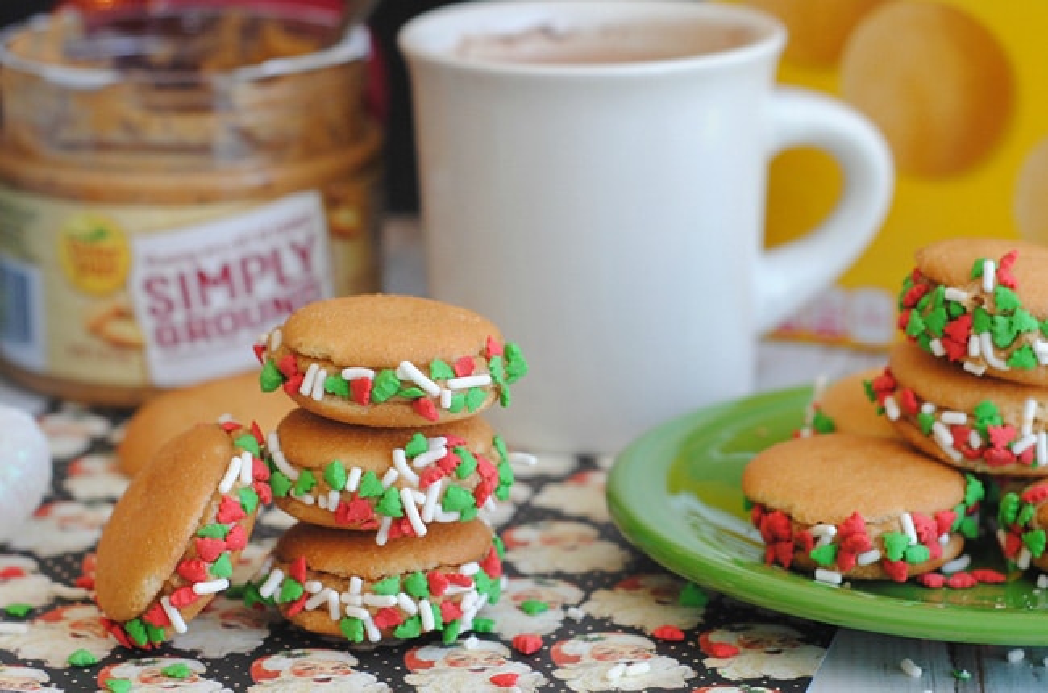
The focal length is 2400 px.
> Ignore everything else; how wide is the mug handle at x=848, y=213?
3.0 cm
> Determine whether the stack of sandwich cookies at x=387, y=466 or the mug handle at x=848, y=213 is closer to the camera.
the stack of sandwich cookies
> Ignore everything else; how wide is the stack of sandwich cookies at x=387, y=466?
4.7 cm
